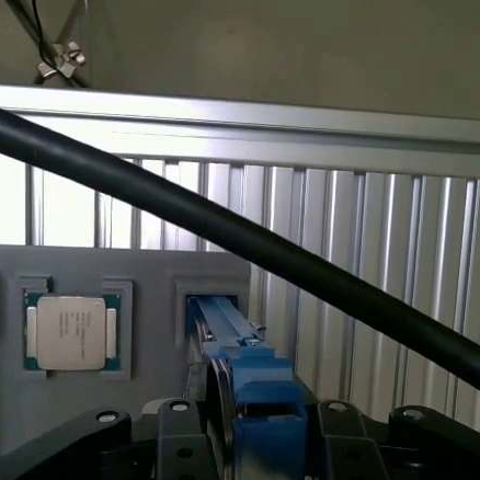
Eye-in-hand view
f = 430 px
Prompt: How wide should I open the fingers to get around the square silver processor chip, in centimeters? Answer in a sentence.
Response: The width of the square silver processor chip is 3.8 cm.

Prompt: In this picture, how far from the camera is the square silver processor chip, in centimeters? Answer in a sentence.
Response: From the lens, the square silver processor chip is about 24.3 cm away.

